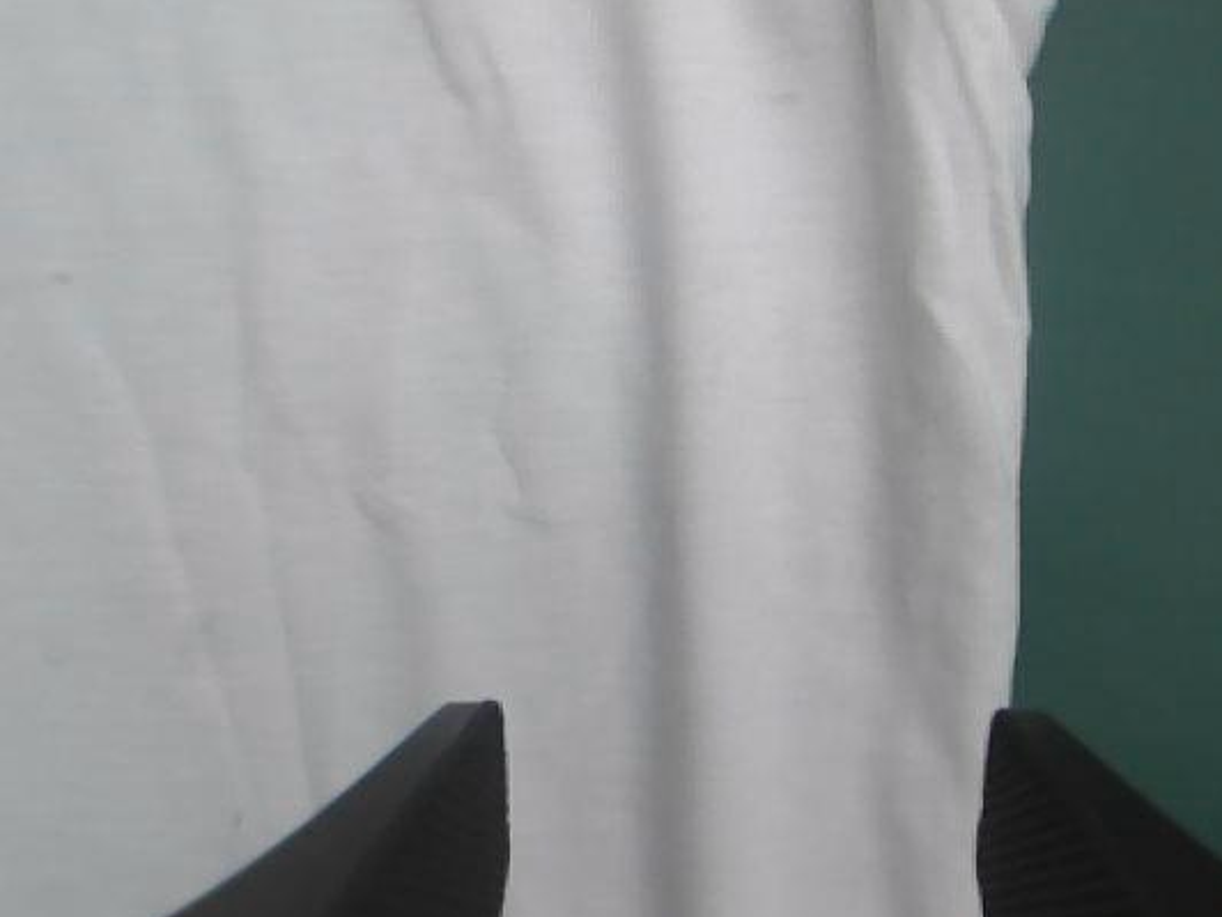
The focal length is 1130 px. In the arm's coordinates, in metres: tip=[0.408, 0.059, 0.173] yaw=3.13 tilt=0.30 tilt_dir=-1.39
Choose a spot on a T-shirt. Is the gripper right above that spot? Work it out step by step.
T-shirt: at (577, 403)
Where the gripper would land: (767, 630)
Offset right in the picture ≈ -0.036 m
Offset up in the picture ≈ 0.042 m
Picture right, in the arm's axes = (cos(yaw), sin(yaw)) = (cos(3.13), sin(3.13)) = (-1.000, 0.012)
Picture up, in the arm's axes = (-sin(yaw), cos(yaw)) = (-0.012, -1.000)
Move = offset right × picture right + offset up × picture up = -0.036 × (-1.000, 0.012) + 0.042 × (-0.012, -1.000) = (0.035, -0.042) m
New position = tip + move = (0.408, 0.059) + (0.035, -0.042) = (0.443, 0.017) m
Distance to move = √(0.035² + (-0.042)²) = 0.055 m
Lined up (within 0.02 m)? 0.055 ≥ 0.02, so no
